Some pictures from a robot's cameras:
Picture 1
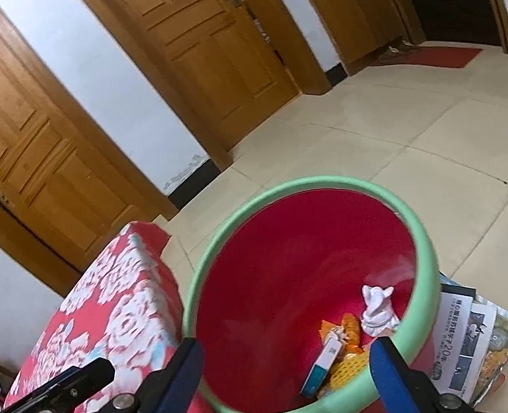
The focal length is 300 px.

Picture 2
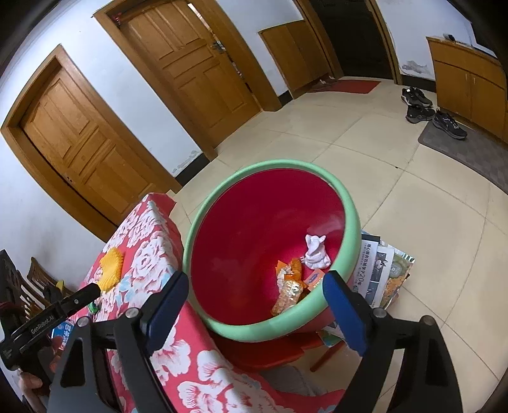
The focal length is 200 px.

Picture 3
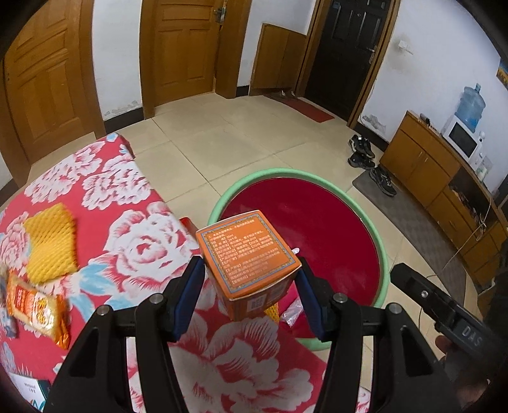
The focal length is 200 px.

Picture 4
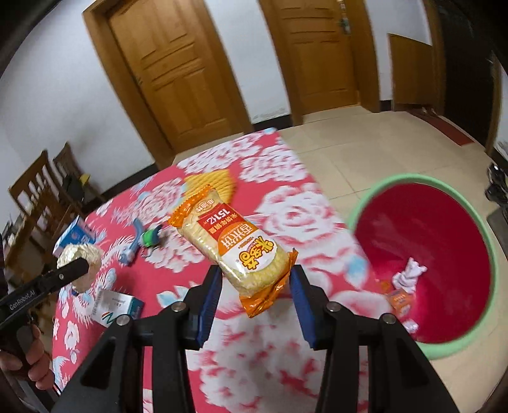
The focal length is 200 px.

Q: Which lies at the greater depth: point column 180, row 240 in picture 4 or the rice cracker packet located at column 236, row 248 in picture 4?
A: point column 180, row 240 in picture 4
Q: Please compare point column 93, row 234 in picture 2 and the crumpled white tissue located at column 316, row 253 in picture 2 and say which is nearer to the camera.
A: crumpled white tissue located at column 316, row 253 in picture 2
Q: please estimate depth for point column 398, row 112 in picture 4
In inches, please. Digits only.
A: 55.4
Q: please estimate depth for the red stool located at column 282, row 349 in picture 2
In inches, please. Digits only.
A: 9.8
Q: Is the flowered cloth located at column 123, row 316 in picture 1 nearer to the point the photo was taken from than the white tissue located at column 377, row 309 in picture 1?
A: yes
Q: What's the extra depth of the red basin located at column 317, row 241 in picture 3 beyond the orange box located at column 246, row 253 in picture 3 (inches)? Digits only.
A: 10.5
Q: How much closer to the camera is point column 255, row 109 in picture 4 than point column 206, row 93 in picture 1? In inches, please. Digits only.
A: 18.2
